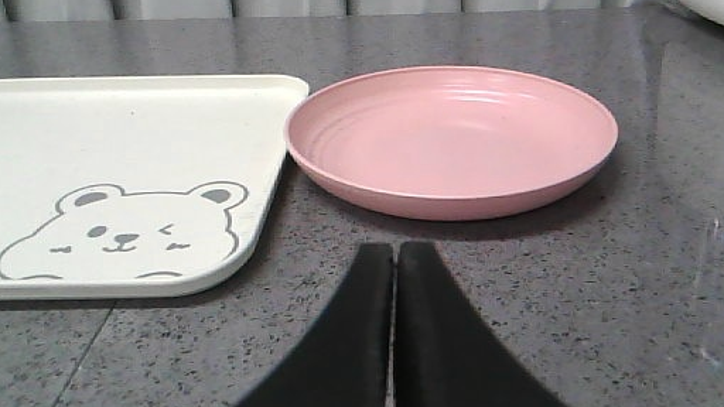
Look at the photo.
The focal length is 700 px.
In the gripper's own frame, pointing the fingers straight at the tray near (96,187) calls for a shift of 17 centimetres to the left and 11 centimetres down.
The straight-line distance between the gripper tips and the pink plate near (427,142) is 33 centimetres.
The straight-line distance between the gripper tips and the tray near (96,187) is 34 centimetres.
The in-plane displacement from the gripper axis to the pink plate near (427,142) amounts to 2 centimetres to the right and 10 centimetres down.
